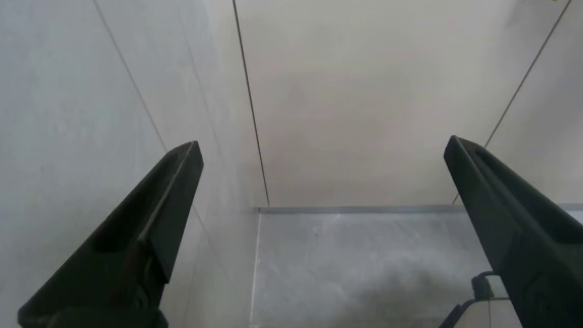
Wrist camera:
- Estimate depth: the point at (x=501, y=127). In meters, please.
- It's roughly 0.533 meters from the lens.
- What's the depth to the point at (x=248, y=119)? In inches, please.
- That's 20.5 inches.
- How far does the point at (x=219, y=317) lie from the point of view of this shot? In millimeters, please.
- 439 millimeters or so.
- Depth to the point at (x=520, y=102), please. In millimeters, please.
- Maybe 491 millimeters.
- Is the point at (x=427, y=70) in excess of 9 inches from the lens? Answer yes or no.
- yes
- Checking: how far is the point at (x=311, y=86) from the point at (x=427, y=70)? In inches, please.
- Just about 6.3 inches.
